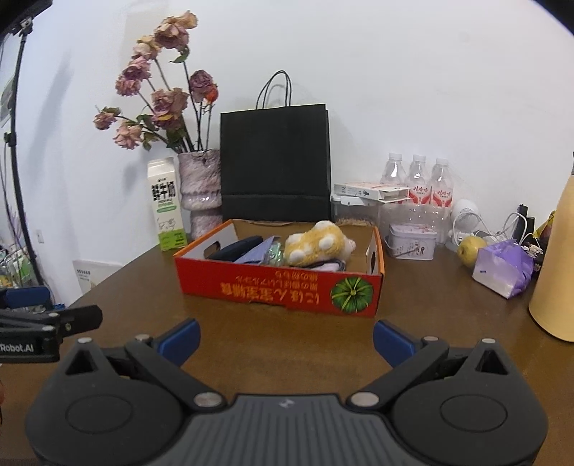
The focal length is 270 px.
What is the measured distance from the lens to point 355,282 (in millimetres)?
344

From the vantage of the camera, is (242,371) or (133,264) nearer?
(242,371)

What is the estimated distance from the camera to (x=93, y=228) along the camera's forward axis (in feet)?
2.99

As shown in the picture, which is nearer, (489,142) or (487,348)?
(487,348)

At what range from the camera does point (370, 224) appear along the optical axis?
566 millimetres

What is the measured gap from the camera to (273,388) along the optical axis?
25.8cm

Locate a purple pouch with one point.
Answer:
[502, 269]

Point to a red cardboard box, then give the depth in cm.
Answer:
(280,287), 37.8 cm

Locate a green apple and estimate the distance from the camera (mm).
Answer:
[472, 246], 459 mm

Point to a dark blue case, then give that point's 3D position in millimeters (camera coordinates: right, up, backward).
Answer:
(235, 249), at (-95, 16, -482)

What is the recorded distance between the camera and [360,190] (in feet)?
1.73

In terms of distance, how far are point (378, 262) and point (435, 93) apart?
0.49m

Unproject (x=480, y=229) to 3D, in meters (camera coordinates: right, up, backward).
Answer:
(0.489, 0.074, -0.545)

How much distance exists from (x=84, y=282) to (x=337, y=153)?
129.0cm

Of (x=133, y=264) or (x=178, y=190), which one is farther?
(x=178, y=190)

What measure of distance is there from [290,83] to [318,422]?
2.184 ft

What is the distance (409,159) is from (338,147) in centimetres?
18.3

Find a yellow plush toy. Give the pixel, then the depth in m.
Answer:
[316,244], 0.421 m

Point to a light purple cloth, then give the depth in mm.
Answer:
(257, 255), 451 mm

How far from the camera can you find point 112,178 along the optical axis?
796mm

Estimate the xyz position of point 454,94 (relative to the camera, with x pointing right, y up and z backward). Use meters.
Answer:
(0.422, 0.415, -0.479)

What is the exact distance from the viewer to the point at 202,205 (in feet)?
2.03

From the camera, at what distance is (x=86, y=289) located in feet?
3.49
